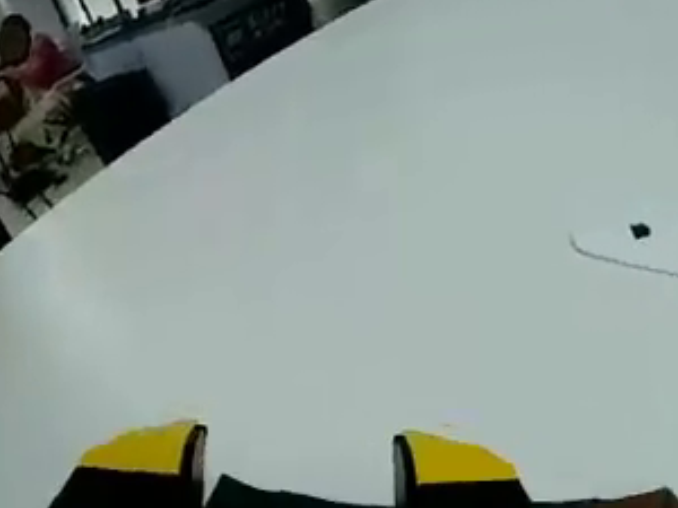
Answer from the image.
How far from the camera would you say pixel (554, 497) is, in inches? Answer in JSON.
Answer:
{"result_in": 5.0}
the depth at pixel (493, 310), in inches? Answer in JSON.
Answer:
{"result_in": 7.6}
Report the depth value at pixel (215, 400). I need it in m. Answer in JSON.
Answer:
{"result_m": 0.197}
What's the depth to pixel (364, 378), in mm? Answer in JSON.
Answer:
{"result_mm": 188}
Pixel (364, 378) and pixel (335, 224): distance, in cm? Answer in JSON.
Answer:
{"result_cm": 10.9}
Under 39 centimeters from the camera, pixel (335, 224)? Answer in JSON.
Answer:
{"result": true}
